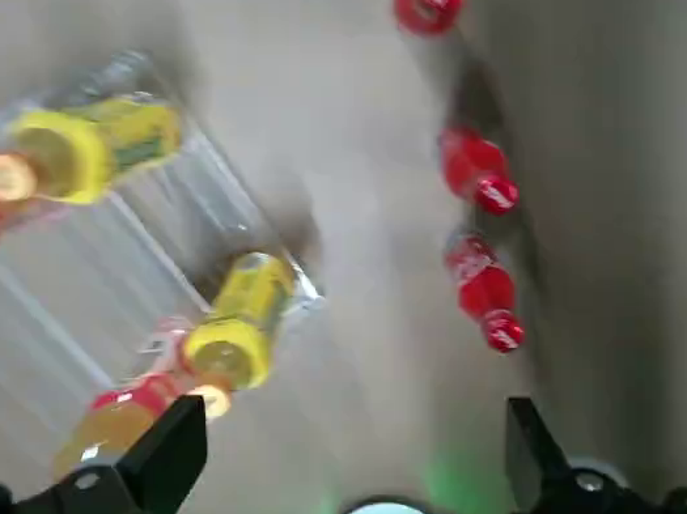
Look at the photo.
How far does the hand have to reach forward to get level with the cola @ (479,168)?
Along the tool axis, the cola @ (479,168) sits beyond the tool tip by 22.4 cm.
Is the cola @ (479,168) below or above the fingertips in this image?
In the image, the cola @ (479,168) is above the fingertips.
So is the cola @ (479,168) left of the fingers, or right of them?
The side of the gripper that the cola @ (479,168) is on is the right.
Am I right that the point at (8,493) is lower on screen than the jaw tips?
Yes.
